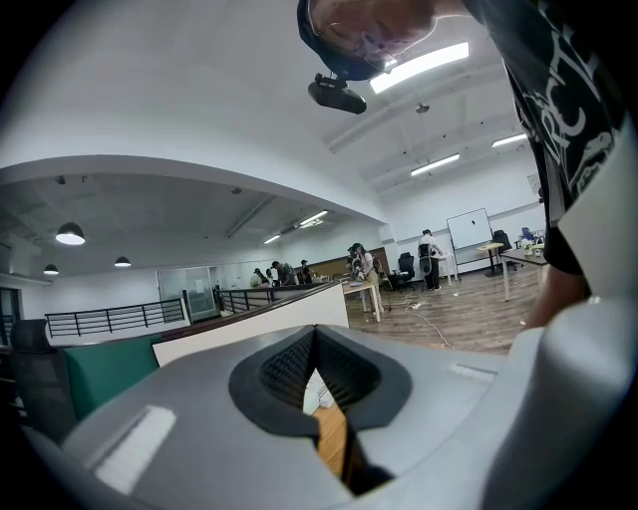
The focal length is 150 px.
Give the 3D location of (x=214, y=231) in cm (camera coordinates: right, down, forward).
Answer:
(-411.0, -88.8, 521.8)

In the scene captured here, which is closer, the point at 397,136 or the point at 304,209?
the point at 397,136

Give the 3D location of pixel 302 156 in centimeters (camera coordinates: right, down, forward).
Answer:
(-24.5, -144.3, 199.7)

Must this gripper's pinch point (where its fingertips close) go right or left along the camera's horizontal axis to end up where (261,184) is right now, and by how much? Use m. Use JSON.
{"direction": "left", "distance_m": 0.612}

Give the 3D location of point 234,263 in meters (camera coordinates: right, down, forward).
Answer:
(-3.641, 0.409, 6.001)

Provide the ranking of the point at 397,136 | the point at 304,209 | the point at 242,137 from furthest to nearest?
the point at 304,209, the point at 397,136, the point at 242,137

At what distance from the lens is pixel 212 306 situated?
5.964m

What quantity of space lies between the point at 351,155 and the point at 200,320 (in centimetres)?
831.6

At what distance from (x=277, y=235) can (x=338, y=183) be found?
4125 millimetres

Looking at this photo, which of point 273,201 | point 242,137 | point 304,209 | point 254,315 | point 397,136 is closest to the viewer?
point 254,315

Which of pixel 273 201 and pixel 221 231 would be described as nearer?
pixel 273 201

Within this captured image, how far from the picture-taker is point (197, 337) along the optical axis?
2.280ft

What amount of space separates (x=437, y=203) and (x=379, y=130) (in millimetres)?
2944

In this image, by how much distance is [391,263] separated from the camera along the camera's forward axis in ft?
16.353

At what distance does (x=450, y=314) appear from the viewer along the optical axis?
2.017 metres

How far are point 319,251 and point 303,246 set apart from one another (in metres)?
0.762

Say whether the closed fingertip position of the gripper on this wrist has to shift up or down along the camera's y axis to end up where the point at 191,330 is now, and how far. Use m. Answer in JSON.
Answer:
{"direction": "down", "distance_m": 0.412}

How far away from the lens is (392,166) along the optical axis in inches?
146.66

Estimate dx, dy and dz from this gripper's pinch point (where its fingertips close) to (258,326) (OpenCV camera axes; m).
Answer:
(-0.455, 0.482, 0.898)

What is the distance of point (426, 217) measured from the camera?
412.9cm

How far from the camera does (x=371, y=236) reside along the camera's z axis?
17.068 ft

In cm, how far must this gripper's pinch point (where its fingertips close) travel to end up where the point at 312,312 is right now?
140.7

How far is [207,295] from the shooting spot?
5.928 m

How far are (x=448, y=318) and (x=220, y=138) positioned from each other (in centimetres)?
383.5

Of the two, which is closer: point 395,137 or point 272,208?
point 395,137

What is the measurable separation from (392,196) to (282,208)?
378.7cm

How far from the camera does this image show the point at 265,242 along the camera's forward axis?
21.691 ft
